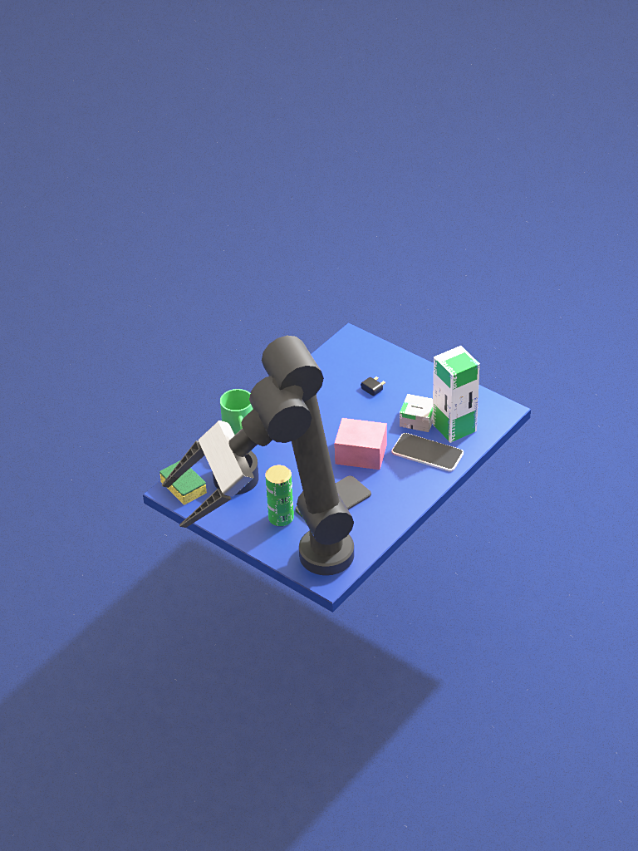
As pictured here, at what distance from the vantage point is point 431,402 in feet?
12.300

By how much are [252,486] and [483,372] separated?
4.681 ft

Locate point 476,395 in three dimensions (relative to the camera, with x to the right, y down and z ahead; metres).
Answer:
(0.338, -0.065, 3.665)

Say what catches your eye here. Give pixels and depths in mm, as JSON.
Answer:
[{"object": "box", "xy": [360, 444], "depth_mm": 3630}, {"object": "plug", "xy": [372, 386], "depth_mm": 3828}]

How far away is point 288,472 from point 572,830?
3.431ft

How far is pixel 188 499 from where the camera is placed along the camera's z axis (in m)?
3.596

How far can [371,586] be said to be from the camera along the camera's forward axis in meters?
4.296

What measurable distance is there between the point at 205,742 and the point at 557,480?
4.036 feet

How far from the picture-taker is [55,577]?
434.9cm

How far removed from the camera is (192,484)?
359.8 cm

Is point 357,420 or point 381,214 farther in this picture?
point 381,214

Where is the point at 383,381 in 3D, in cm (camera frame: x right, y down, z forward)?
(14.6, -10.1, 387.3)

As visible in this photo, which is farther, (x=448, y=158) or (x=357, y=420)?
(x=448, y=158)

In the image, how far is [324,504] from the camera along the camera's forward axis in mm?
3327

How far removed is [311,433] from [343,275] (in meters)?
2.105

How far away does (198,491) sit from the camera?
11.820ft

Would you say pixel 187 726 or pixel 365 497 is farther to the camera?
pixel 187 726

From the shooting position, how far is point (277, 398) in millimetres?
3051
